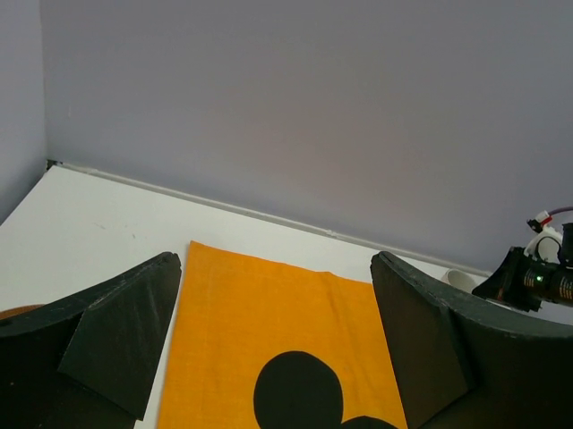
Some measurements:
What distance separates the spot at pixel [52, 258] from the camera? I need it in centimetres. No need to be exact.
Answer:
51 cm
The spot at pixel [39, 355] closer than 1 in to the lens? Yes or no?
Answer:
no
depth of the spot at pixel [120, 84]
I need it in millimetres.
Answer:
605 mm
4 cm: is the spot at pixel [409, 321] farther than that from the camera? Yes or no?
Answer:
yes
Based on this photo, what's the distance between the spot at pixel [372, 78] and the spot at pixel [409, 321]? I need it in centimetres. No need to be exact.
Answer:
60 cm
